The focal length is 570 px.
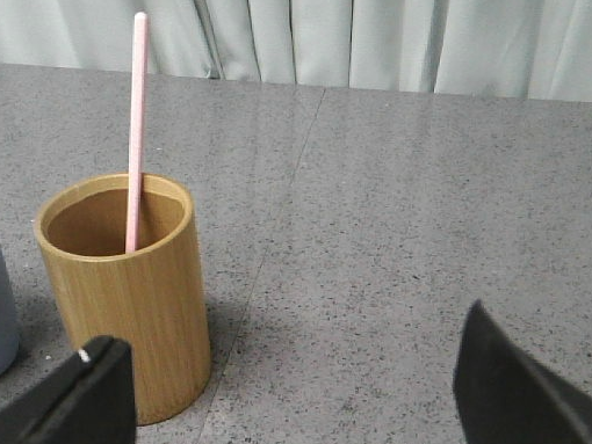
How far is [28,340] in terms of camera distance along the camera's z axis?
0.400 m

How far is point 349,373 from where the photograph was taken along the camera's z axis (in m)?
0.378

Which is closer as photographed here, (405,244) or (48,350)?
(48,350)

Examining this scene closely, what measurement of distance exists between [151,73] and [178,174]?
279 millimetres

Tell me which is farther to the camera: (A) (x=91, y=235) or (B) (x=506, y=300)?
(B) (x=506, y=300)

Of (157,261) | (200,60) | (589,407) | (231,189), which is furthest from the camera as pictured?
(200,60)

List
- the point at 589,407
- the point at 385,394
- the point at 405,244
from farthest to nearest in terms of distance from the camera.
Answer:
1. the point at 405,244
2. the point at 385,394
3. the point at 589,407

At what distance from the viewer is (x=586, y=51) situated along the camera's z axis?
67.1 centimetres

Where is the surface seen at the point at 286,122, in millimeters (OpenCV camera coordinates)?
(-12, -117, 671)

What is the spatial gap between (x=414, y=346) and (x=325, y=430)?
92 mm

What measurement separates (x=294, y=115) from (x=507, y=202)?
272 millimetres

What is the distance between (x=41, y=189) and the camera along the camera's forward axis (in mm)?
556

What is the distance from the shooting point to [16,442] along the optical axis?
7.5 centimetres

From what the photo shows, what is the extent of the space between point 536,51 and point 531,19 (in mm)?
41

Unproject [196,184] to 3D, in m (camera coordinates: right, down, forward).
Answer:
(-0.098, -0.037, 0.563)

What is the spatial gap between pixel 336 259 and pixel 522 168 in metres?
0.241

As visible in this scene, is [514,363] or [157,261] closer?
[514,363]

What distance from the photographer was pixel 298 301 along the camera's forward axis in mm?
432

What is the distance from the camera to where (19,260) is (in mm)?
470

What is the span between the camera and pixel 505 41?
27.09 inches

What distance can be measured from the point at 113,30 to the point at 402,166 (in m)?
0.445

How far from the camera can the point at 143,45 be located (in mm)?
315

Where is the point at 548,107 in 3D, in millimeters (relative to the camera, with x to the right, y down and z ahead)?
(302, -138, 698)
